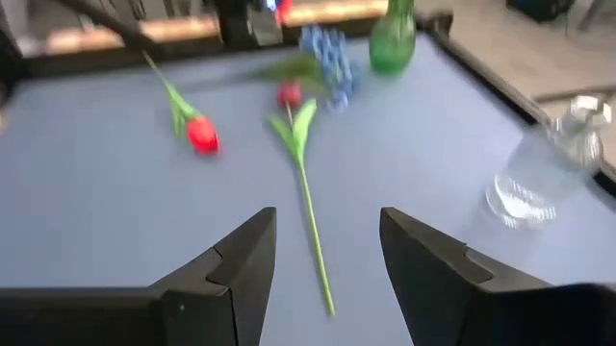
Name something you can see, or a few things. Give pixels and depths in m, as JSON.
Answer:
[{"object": "tulip stem", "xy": [311, 216], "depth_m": 0.332}]

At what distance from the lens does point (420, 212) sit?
1.112 feet

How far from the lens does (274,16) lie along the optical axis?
0.56 metres

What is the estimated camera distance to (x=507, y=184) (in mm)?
317

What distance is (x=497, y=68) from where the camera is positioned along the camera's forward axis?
6.952 feet

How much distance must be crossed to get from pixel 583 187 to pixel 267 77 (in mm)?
448

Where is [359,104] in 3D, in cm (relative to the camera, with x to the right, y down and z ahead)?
(8.0, -9.7, 46.6)

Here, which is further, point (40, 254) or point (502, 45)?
point (502, 45)

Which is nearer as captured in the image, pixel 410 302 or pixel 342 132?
pixel 410 302

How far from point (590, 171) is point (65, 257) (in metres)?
0.49

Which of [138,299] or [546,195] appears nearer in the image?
[138,299]

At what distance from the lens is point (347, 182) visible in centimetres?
36.6

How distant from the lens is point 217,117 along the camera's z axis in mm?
446

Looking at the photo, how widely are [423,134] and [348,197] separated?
155 millimetres

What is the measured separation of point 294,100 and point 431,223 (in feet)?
0.80

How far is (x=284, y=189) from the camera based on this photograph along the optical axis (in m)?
0.36

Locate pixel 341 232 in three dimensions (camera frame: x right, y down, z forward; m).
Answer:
(0.036, 0.064, 0.321)

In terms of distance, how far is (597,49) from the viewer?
2.27 m
